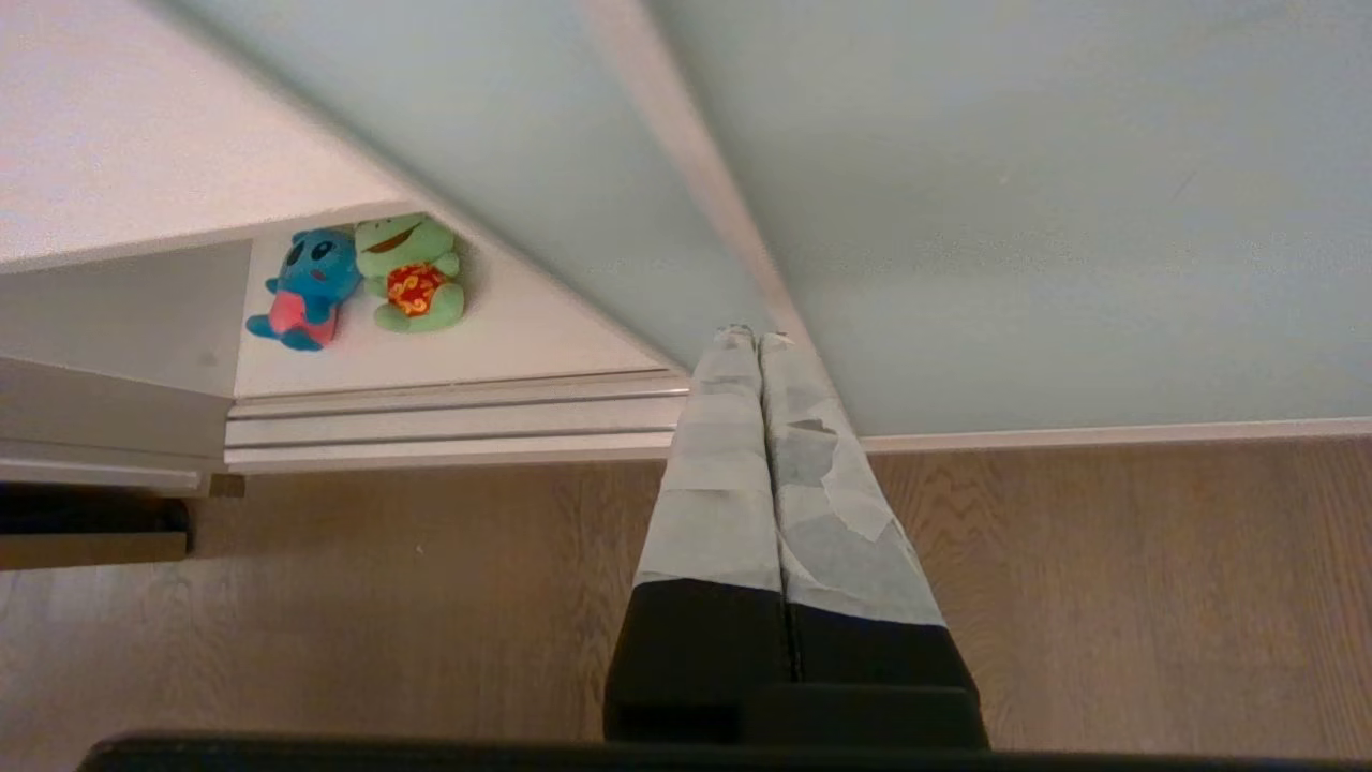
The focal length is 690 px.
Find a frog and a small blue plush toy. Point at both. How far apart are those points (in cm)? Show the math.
Frog: at (412, 250), depth ≈ 89.0 cm
Small blue plush toy: at (312, 287), depth ≈ 91.2 cm
Difference in the image plane ≈ 15.0 cm
Depth difference = 91.2 - 89.0 = 2.2 cm
Distance = √(difference in the image plane² + depth difference²) = √(15.0² + 2.2²) = 15.2 cm
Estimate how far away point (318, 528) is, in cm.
103.1
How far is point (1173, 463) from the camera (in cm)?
78.0
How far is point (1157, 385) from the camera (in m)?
0.521
